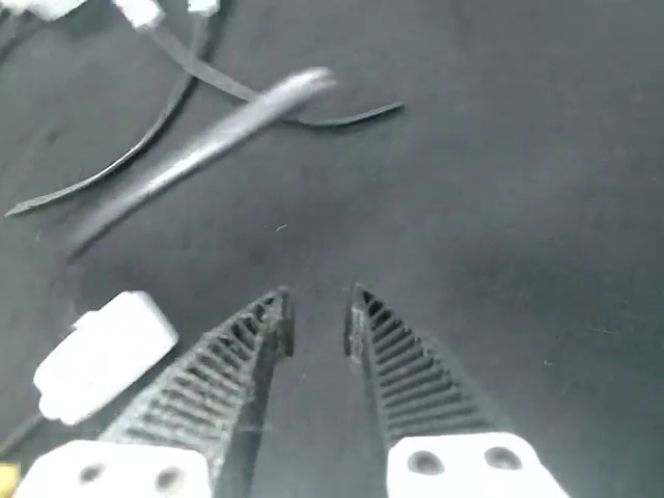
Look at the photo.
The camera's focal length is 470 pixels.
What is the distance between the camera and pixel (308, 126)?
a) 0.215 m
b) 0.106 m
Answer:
a)
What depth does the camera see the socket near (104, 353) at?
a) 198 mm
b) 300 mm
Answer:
a)
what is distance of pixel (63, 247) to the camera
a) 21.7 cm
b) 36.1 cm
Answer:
a)
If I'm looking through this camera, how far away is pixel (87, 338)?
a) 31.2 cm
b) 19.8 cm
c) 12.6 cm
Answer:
b)
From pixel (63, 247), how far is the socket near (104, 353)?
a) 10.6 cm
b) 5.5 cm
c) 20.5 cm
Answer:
b)
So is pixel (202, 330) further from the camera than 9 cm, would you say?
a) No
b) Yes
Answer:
b)
